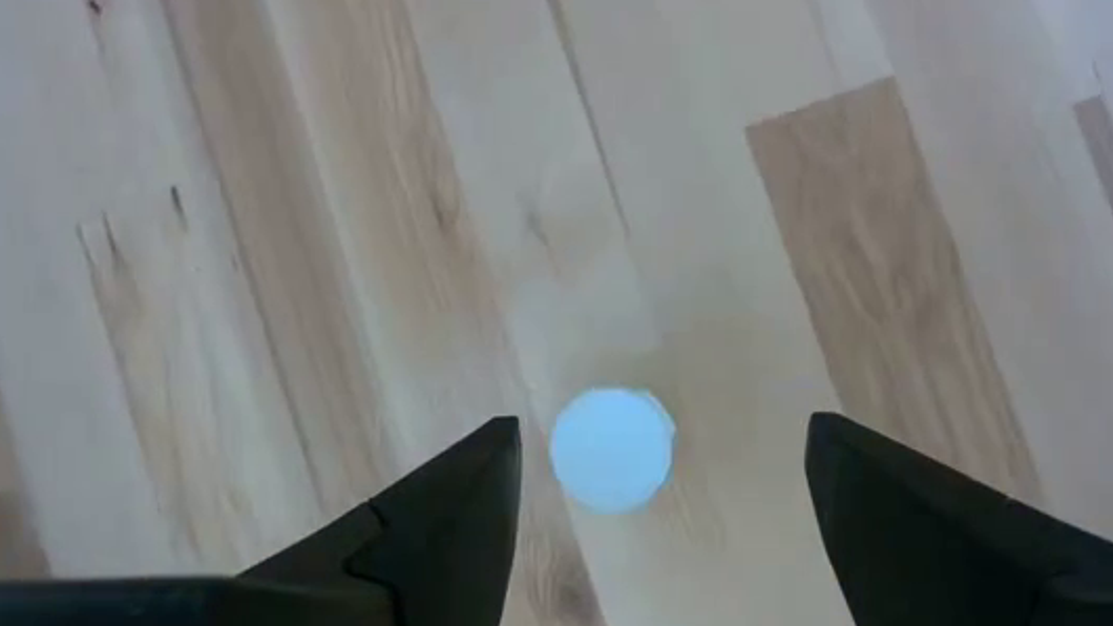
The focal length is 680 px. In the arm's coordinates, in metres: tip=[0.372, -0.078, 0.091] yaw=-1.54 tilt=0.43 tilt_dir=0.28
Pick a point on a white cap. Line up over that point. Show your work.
White cap: pixel (612, 450)
Spot straight below the gripper: (668, 430)
Error right in the image ~ -0.012 m
Error up in the image ~ -0.005 m
Image right, in the arm's axes = (cos(yaw), sin(yaw)) = (cos(-1.54), sin(-1.54)) = (0.031, -1.000)
Image up, in the arm's axes = (-sin(yaw), cos(yaw)) = (1.000, 0.031)
Move = error right * image right + error up * image up = -0.012 * (0.031, -1.000) + (-0.005) * (1.000, 0.031) = (-0.005, 0.012) m
New position = tip + move = (0.372, -0.078) + (-0.005, 0.012) = (0.367, -0.066) m
Distance to move = sqrt((-0.005)**2 + 0.012**2) = 0.013 m
Already lined up (within 0.02 m)? 0.013 < 0.02, so yes
